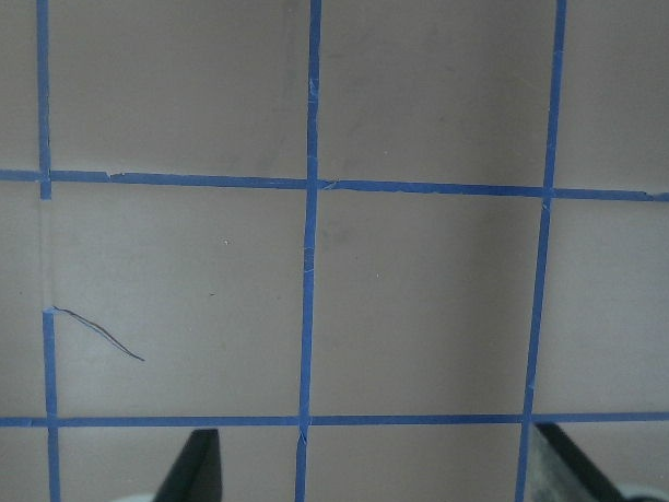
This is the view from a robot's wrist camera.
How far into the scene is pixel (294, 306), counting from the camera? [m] about 0.506 m
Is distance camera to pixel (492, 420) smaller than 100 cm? yes
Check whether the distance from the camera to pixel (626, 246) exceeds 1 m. no
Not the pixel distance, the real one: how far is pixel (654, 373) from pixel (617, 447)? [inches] about 3.6 in
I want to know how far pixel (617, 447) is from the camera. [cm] about 56.1 cm
